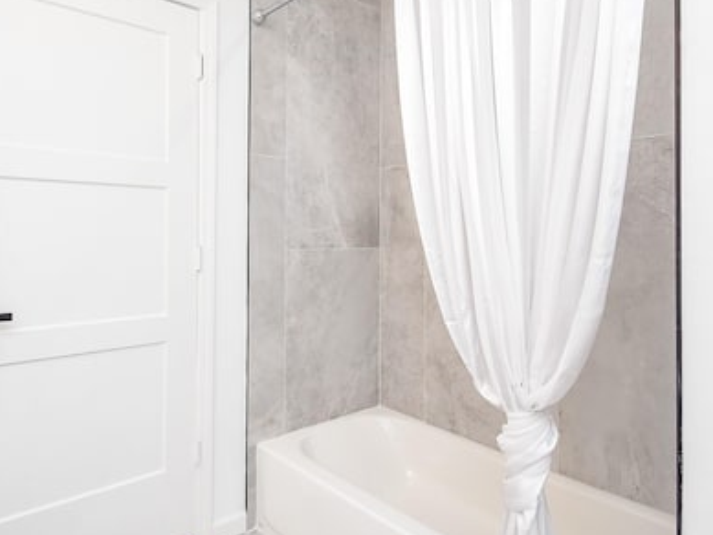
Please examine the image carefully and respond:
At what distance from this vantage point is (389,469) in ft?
7.97

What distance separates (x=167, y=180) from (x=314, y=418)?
1.26 meters

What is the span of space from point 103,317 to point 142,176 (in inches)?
20.4

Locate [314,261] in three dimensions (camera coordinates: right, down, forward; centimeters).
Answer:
(-20, -4, 231)

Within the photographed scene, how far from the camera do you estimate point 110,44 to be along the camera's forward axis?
1638 millimetres

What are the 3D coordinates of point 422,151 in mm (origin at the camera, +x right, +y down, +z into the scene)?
(162, -300, 1295)

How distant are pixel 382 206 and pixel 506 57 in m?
1.50

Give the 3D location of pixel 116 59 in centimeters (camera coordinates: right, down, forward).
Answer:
(-85, -74, 166)

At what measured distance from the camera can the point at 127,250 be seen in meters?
1.74

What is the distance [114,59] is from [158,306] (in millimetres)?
906

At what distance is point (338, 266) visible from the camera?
94.7 inches

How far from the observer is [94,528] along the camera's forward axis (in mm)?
1713

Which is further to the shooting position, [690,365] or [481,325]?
[481,325]

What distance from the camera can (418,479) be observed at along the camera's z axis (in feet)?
7.82

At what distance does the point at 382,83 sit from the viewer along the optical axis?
8.36 feet

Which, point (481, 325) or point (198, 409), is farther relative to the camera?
point (198, 409)

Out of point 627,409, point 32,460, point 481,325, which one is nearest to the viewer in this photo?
point 481,325

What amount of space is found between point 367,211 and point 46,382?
157cm

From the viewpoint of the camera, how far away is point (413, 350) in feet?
8.24

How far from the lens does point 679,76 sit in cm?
83

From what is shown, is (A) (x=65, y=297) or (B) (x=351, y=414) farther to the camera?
(B) (x=351, y=414)

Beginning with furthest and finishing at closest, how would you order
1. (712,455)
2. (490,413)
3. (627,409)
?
1. (490,413)
2. (627,409)
3. (712,455)

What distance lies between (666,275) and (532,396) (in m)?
0.88
